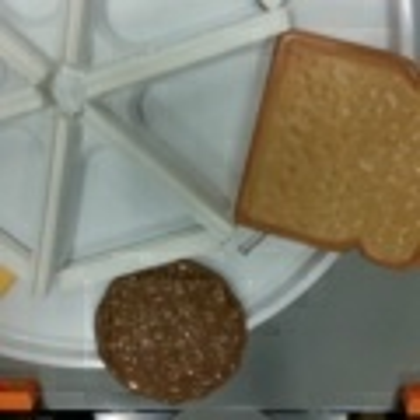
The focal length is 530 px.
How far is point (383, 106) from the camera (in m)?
0.20
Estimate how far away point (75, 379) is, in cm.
38.3
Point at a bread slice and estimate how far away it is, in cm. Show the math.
Pixel: (337, 148)
Edge pixels: (322, 248), (372, 51)
Size in pixels = √((372 - 322)² + (248 - 51)²) = 203 px
Actual size ≈ 8.0 cm
Distance from the camera = focal length · actual size / size in pixels = 530 · 8.0 / 203 = 20.9 cm
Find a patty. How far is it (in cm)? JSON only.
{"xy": [169, 330], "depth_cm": 25.4}
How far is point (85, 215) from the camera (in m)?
0.24
